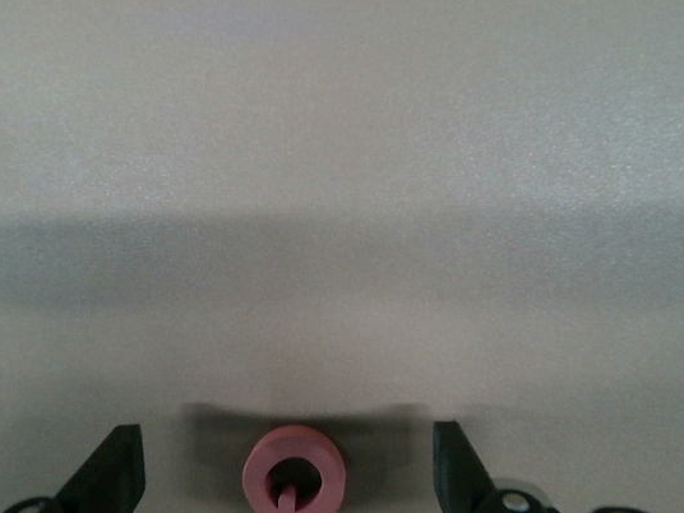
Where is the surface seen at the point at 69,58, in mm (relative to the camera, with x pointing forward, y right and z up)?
(157, -90, 65)

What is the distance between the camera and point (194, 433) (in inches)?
6.50

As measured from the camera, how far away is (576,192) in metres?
0.155

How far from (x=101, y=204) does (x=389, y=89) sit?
0.332 feet

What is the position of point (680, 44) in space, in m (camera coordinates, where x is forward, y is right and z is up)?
(0.151, 0.102, 0.064)

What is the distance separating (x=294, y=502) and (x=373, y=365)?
0.050 meters

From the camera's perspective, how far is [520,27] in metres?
0.152

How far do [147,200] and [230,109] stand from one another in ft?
0.133

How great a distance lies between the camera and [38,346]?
16.5 centimetres

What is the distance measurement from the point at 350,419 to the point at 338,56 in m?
0.117

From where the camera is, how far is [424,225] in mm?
157

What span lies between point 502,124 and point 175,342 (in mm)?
127

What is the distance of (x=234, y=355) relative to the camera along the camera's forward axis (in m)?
0.163

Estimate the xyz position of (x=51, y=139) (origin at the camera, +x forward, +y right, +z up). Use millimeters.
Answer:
(159, -97, 39)

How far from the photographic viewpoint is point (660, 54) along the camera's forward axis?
15.1 cm

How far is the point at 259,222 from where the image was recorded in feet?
0.522

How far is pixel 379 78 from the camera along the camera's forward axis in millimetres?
154

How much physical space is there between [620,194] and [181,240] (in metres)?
0.139
